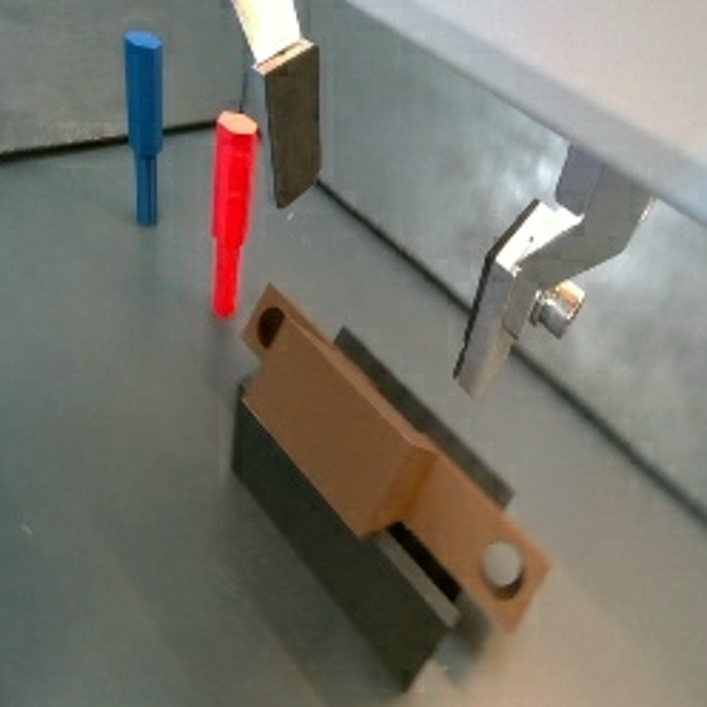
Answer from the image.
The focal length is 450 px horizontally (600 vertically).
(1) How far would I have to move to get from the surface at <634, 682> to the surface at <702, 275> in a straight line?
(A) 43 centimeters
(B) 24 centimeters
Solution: (B)
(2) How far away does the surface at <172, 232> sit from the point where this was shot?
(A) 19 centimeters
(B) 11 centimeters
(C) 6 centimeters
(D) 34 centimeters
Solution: (D)
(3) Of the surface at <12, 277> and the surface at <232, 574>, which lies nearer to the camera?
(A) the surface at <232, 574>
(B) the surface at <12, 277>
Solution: (A)
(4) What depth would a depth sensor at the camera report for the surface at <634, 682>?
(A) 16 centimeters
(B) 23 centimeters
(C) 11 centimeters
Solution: (B)
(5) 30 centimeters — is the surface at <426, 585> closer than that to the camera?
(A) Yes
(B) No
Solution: (A)
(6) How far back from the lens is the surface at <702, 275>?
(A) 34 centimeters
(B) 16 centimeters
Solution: (A)
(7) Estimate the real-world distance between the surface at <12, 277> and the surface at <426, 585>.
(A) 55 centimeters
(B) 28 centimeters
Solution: (B)
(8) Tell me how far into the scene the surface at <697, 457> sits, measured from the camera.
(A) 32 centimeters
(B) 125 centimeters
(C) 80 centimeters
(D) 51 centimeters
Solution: (A)
